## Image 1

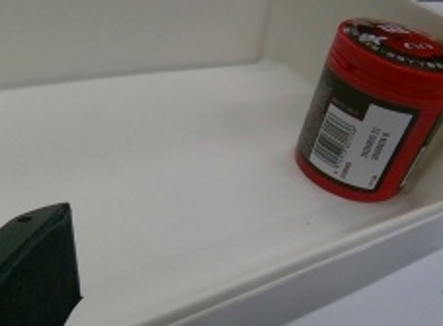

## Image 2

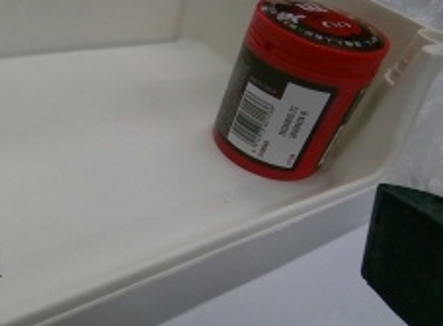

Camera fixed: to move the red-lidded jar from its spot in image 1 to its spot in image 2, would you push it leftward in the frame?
yes

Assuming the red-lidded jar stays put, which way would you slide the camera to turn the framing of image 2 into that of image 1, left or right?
left

